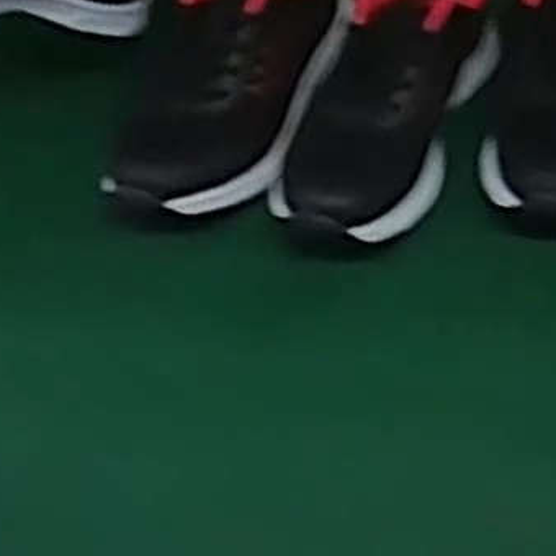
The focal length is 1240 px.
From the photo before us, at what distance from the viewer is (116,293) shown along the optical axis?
76.1 centimetres

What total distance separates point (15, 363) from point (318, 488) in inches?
8.41

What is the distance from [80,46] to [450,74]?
26.0cm

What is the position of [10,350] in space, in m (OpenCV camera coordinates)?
(-0.161, 0.045, 0.762)

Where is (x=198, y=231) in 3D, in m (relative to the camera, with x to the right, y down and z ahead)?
(-0.048, -0.028, 0.775)

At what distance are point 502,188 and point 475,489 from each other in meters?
0.21

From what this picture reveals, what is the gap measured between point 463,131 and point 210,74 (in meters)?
0.17

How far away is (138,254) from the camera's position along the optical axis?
2.543 ft

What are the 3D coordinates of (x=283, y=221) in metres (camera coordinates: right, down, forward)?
(0.004, -0.033, 0.754)

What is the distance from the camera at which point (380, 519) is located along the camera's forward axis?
0.63m

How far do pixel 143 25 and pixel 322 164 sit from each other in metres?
0.20

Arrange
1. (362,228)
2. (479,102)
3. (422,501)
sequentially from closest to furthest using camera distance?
(422,501) → (362,228) → (479,102)

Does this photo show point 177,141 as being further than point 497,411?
Yes

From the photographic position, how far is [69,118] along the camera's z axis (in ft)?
2.87

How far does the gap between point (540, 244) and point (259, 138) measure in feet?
0.65

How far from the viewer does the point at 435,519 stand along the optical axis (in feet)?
2.05

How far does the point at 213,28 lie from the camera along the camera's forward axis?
811 millimetres

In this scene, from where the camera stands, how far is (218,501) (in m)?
0.65

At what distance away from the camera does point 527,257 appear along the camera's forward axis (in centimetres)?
71.6

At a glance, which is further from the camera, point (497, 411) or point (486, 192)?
point (486, 192)

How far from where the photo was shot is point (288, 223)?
747 mm

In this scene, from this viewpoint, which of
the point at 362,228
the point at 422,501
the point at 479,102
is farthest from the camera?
the point at 479,102
